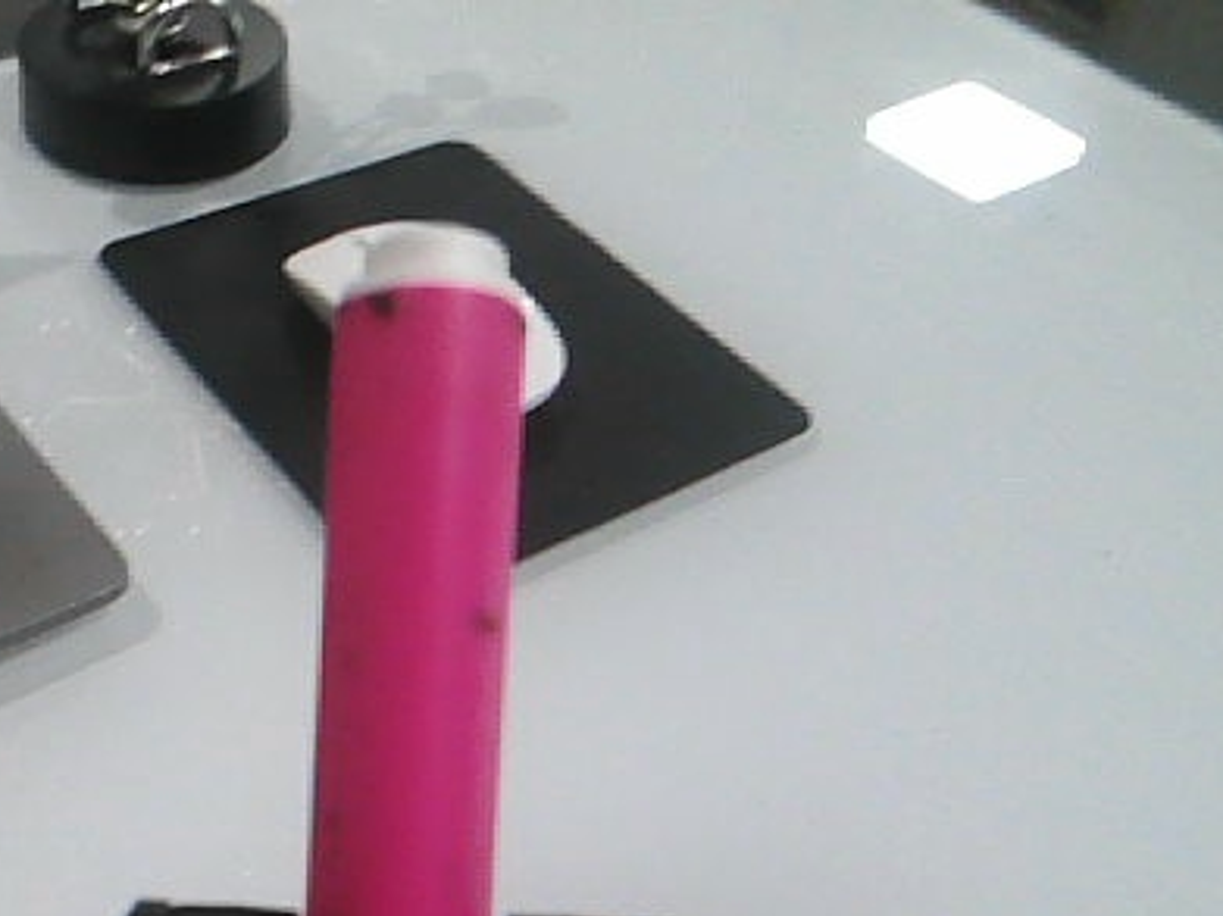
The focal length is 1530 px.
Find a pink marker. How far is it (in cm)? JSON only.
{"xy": [433, 329], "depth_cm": 11.2}
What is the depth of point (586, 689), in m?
0.42
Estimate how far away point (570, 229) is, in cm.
57.2
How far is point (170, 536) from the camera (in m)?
0.46
